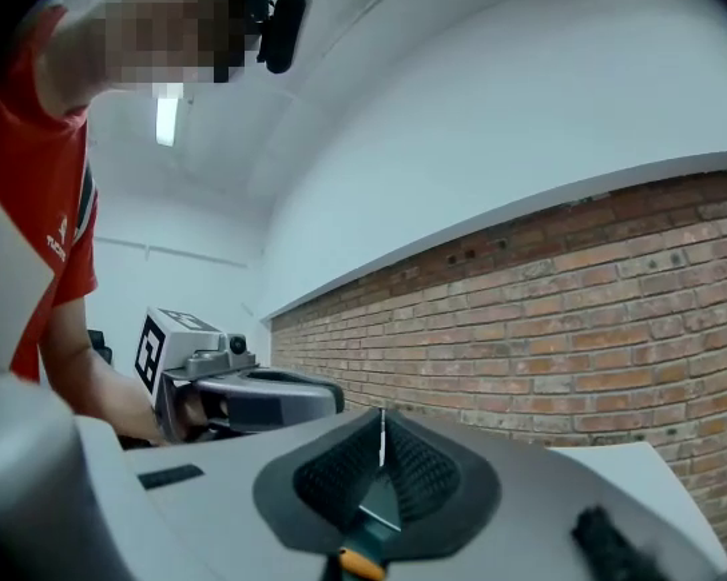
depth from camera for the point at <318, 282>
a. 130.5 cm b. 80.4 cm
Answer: a
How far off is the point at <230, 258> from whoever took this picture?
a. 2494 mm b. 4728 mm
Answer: a
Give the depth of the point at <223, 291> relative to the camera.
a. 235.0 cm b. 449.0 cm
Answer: a
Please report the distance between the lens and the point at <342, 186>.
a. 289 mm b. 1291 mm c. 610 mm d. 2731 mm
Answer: b
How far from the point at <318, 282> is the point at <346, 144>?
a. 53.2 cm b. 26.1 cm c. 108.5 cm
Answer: c
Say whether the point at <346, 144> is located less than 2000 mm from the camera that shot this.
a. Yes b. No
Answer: a
